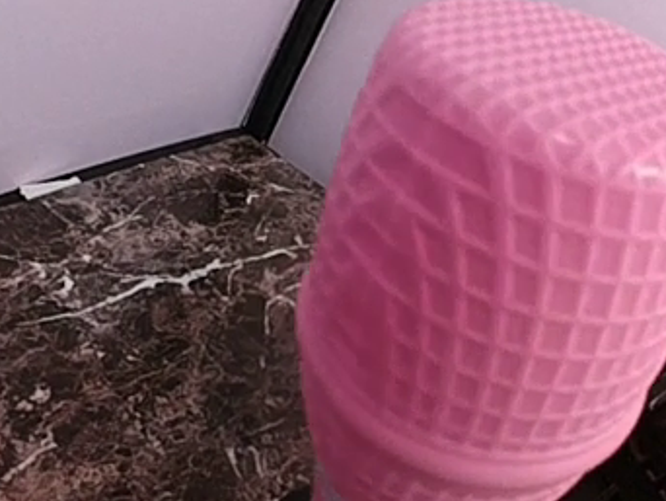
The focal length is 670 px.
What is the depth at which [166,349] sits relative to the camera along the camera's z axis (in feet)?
1.511

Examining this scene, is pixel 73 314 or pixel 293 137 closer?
pixel 73 314

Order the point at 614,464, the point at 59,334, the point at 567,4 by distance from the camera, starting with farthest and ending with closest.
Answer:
1. the point at 567,4
2. the point at 59,334
3. the point at 614,464

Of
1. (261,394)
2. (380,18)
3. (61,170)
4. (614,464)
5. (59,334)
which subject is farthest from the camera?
(380,18)

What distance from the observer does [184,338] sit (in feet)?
1.567

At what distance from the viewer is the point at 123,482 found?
36.0 centimetres

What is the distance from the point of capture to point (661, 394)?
14.2cm

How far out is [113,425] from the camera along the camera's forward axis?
38.8 cm

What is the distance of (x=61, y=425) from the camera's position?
370 millimetres

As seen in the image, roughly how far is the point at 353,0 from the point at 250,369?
49.2cm

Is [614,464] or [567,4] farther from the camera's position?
[567,4]

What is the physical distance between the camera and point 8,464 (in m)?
0.333

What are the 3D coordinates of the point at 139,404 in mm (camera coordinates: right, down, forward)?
(-125, 97, 411)

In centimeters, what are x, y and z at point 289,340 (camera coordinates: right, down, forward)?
(-3.5, 7.1, 52.8)

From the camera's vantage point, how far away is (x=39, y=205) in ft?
1.719

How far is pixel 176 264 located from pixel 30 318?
14.5 centimetres

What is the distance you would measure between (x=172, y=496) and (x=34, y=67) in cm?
34.6

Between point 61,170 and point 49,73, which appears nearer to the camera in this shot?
point 49,73

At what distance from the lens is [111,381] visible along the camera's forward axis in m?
0.416

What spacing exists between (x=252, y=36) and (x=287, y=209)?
212mm

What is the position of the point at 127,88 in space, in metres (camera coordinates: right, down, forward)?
(-0.196, -0.156, 0.609)

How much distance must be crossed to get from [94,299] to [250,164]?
1.009ft

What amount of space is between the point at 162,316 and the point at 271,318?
0.094m
